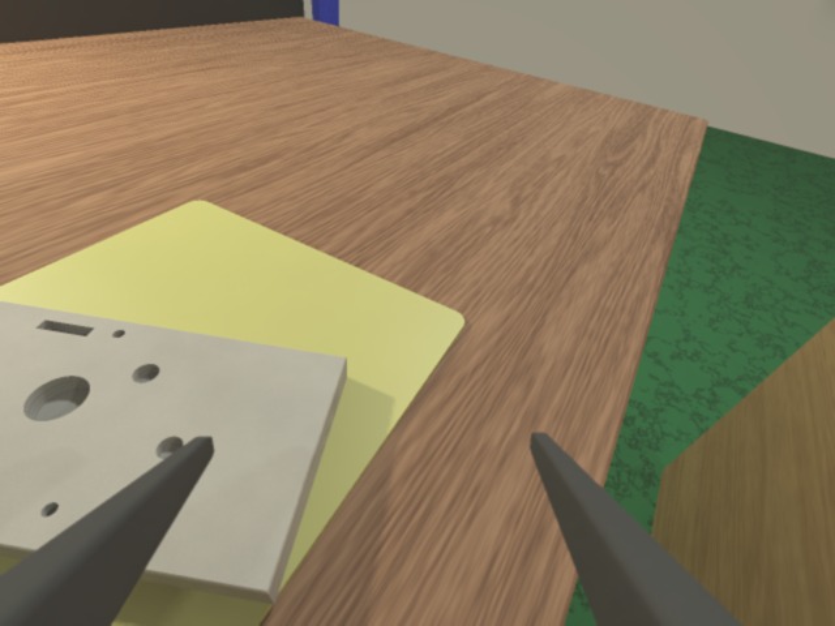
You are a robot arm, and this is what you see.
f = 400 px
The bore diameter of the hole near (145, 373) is 1 centimetre.
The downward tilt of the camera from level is 43°.
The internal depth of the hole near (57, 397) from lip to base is 1 centimetre.
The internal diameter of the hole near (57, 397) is 2 centimetres.
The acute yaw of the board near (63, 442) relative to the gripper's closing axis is 8°.
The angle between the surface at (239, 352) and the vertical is 90°.
